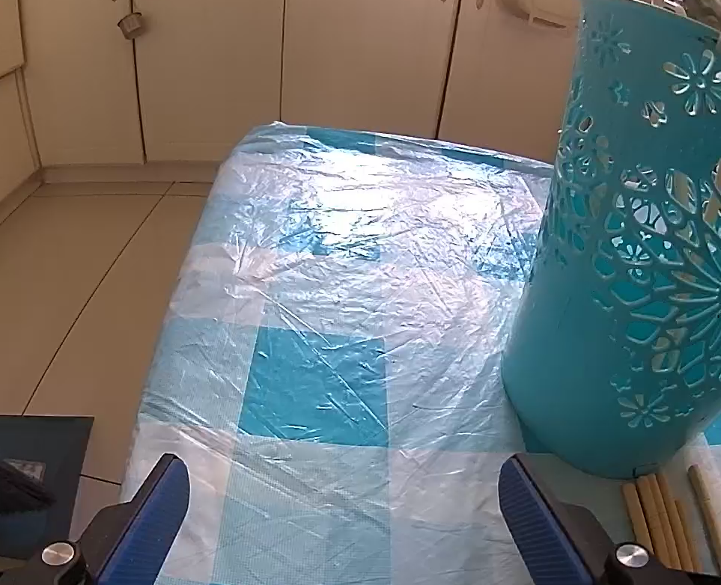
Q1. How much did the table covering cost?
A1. I can't tell its price from the photo.

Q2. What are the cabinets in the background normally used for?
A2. Cabinets are normally used for storing household items out of sight.

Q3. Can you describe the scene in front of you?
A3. A table covered with a shiny, wrinkled checked plastic cloth stands in front of me, with a tall teal container with cut-out flower patterns on its right side. Some thin wooden-looking sticks lie near the container's base. Behind the table are pale cabinet doors and a tiled floor.

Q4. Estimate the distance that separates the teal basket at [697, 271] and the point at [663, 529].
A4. 11.3 cm

